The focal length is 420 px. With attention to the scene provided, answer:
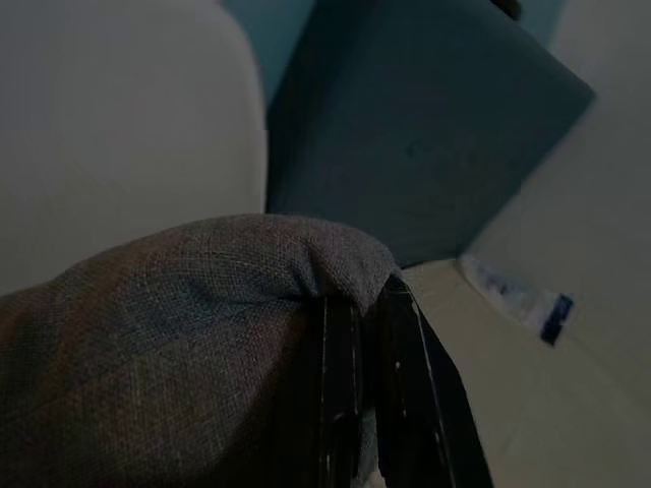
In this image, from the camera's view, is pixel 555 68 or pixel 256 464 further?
pixel 555 68

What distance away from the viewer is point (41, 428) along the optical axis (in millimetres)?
79

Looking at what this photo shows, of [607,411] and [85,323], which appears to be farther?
[607,411]

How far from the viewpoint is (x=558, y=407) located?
0.870m

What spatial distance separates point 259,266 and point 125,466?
4.5 cm

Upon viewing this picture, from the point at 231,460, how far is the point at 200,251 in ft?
0.138

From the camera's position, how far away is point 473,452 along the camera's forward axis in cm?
6.1

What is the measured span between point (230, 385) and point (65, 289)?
0.143 ft

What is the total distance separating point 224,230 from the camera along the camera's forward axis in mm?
95

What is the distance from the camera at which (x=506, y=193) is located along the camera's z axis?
3.015 ft

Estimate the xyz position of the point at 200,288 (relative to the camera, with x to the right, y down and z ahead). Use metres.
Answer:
(-0.027, 0.009, 0.086)

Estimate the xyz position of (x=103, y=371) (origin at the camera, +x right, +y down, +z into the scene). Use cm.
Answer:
(-4.4, 2.5, 8.0)

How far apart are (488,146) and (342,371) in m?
0.831

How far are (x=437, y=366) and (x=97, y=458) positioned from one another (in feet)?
0.213

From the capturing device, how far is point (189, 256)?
0.285 feet

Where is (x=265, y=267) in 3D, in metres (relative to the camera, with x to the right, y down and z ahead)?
(-0.014, 0.005, 0.090)

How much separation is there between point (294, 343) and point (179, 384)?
0.025 m

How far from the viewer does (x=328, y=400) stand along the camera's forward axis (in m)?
0.070

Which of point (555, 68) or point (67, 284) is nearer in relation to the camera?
point (67, 284)

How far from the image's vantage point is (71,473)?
77mm

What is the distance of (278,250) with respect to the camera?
0.090 metres
